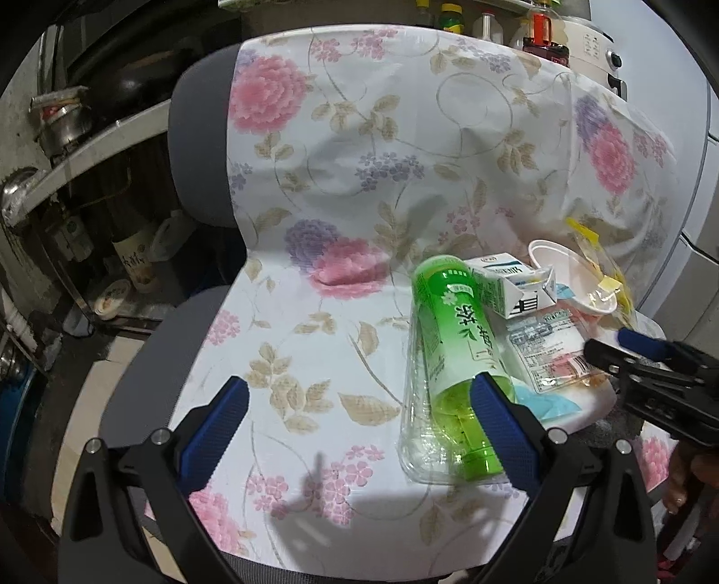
For this image, determine the depth of the surface at (212, 291). -> 14.2 in
Depth check: which is nearer the camera, the surface at (469, 159) or the surface at (240, 395)? -> the surface at (240, 395)
The surface at (366, 92) or the surface at (196, 354): which one is nearer the camera? -> the surface at (366, 92)
